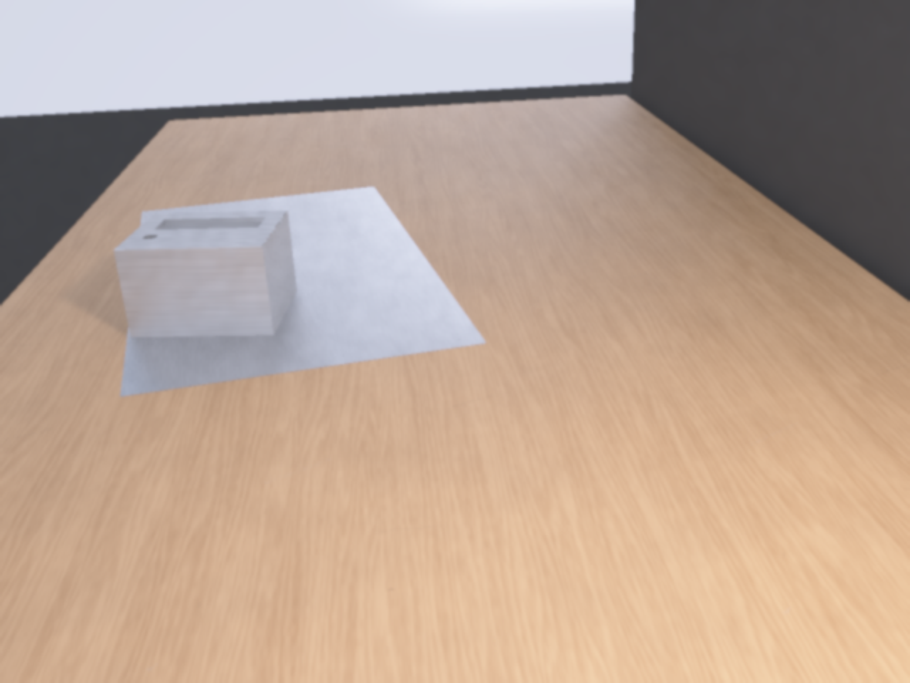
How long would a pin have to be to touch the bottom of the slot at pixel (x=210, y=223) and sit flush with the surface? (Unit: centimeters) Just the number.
0.4

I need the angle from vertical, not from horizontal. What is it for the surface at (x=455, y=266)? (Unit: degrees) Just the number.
90

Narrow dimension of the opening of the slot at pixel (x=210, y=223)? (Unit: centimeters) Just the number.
2.6

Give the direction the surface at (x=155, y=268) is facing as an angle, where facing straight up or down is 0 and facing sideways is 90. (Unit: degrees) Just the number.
90

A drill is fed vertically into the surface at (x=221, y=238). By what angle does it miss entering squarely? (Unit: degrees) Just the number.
0

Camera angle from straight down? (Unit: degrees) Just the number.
66

